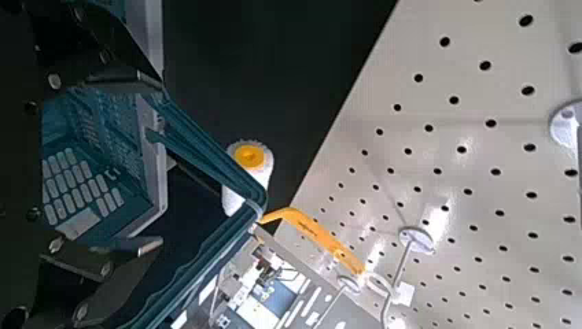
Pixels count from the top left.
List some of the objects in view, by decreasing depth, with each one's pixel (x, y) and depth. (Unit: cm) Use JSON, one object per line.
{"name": "yellow plastic handle", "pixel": [310, 229], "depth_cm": 27.7}
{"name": "white fluffy brush", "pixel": [257, 159], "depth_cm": 25.4}
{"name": "white pegboard", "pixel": [442, 129], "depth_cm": 22.3}

